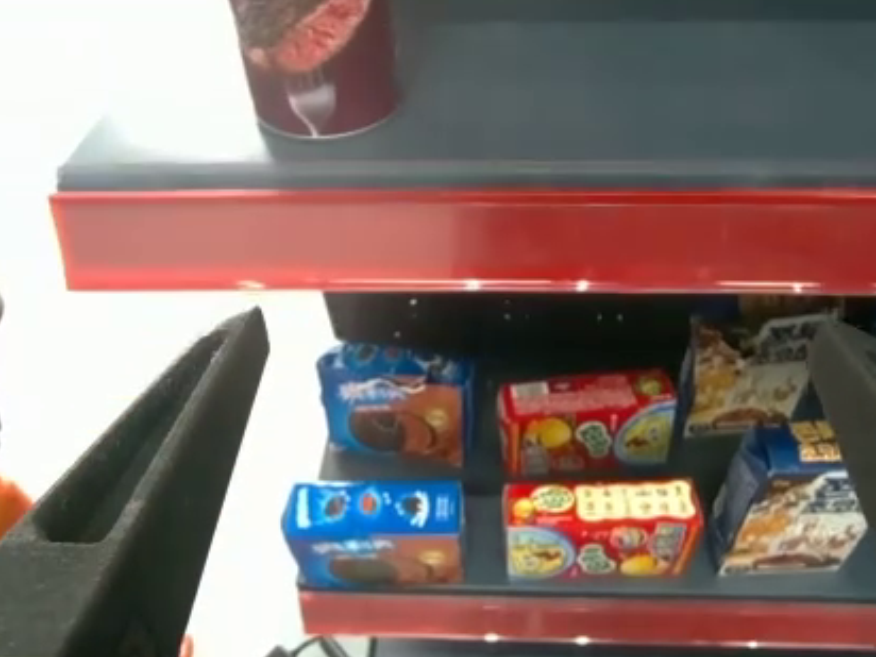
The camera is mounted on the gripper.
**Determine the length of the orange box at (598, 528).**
15.3 cm

